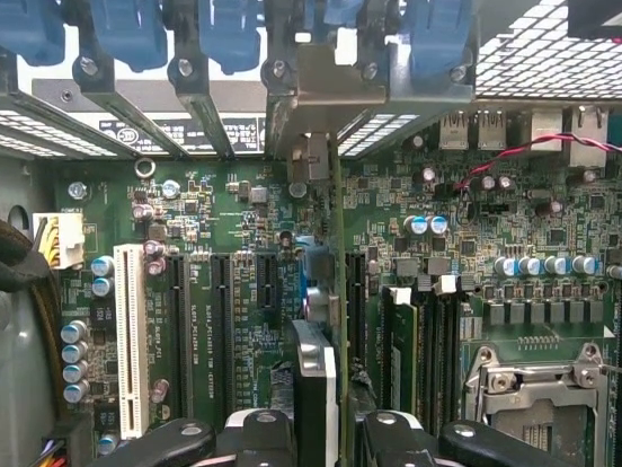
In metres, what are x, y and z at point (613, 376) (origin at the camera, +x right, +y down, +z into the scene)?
(0.156, 0.074, 0.229)

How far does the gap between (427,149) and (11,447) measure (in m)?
0.219

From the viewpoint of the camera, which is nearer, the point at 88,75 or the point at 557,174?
the point at 88,75

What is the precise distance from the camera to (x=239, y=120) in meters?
0.208

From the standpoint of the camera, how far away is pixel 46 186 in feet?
0.651

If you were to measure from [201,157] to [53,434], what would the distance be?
13.6 centimetres

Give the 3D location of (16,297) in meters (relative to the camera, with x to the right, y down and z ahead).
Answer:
(-0.121, 0.026, 0.176)

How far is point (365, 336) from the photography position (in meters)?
0.210

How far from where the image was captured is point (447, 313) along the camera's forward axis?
215 millimetres

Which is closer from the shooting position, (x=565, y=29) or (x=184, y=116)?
(x=565, y=29)

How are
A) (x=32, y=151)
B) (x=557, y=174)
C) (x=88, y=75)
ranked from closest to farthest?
(x=88, y=75) → (x=32, y=151) → (x=557, y=174)

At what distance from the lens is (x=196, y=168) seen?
20.4 cm

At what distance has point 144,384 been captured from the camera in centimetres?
19.7

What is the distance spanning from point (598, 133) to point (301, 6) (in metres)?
0.160

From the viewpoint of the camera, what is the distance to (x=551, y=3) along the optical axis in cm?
10.1

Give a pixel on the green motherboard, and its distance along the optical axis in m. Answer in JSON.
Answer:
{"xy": [478, 298], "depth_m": 0.220}

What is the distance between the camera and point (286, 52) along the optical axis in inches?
3.88

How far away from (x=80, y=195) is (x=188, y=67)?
0.130m
